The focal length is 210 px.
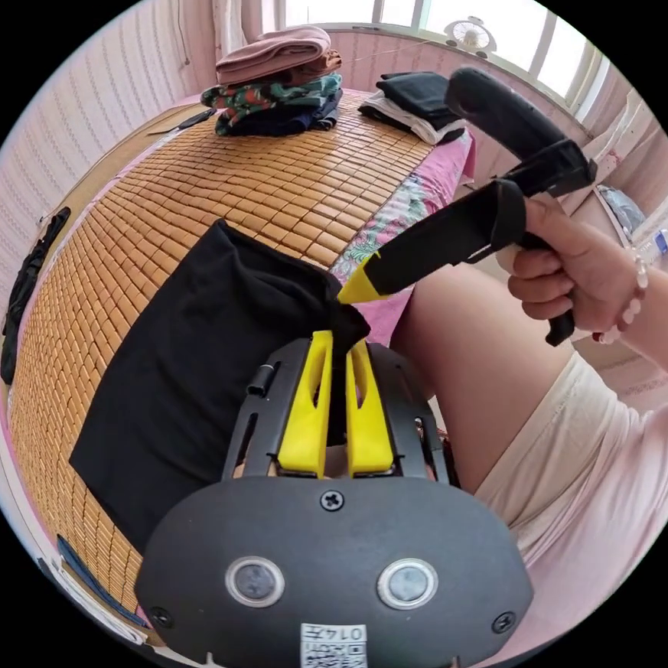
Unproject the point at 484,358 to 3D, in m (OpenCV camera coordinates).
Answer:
(0.225, 0.037, 0.274)

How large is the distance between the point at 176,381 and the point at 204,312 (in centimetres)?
12.0

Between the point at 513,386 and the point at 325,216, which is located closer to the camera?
the point at 513,386

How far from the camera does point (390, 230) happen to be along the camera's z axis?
410mm

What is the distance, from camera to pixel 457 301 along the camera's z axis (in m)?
0.336

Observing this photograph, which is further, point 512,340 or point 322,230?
point 322,230

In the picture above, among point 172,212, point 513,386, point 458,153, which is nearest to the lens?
point 513,386

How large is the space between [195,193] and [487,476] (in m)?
0.877

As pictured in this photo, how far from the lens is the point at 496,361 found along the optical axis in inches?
10.18

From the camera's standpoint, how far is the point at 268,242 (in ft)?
1.255

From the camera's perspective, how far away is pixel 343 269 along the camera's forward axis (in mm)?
373

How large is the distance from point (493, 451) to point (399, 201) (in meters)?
0.531

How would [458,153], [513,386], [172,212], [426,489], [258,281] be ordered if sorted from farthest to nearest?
[458,153], [172,212], [258,281], [513,386], [426,489]

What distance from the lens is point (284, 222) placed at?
15.79 inches

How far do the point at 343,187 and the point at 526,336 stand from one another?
0.487 meters

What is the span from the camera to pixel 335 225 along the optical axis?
1.318 feet

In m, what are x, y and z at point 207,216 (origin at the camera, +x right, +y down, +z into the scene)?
(-0.299, -0.273, 0.413)

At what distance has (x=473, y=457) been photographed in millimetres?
255

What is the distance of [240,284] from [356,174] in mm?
421

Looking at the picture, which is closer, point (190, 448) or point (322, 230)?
point (190, 448)

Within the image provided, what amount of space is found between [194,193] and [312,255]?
1.437ft

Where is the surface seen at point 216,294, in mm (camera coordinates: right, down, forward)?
(-194, -65, 324)

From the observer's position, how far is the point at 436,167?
1.685ft
